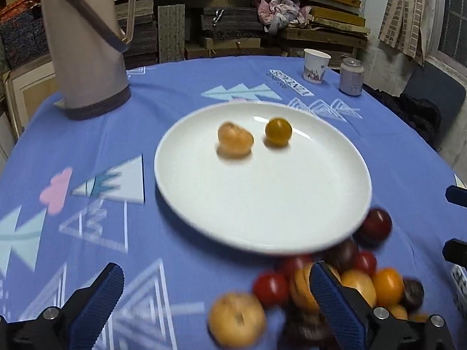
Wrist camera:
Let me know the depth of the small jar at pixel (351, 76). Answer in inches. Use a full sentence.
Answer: Relative to the camera, the small jar at pixel (351, 76) sits at a depth of 17.6 in.
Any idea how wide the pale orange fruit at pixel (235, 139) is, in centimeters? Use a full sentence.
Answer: To grasp the pale orange fruit at pixel (235, 139), the gripper must open about 4.4 cm.
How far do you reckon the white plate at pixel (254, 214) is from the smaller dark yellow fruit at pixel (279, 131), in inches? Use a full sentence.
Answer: The Euclidean distance from the white plate at pixel (254, 214) to the smaller dark yellow fruit at pixel (279, 131) measures 4.9 in.
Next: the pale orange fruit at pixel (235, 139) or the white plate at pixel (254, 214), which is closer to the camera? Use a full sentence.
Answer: In this photo, of the pale orange fruit at pixel (235, 139) and the white plate at pixel (254, 214), the one closer to the camera is the white plate.
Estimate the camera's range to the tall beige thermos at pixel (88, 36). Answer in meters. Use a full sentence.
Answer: The tall beige thermos at pixel (88, 36) has a depth from the camera of 0.290 m.
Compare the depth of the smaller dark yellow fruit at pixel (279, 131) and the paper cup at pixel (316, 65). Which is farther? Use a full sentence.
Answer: Out of the smaller dark yellow fruit at pixel (279, 131) and the paper cup at pixel (316, 65), the one further from the camera is the paper cup.
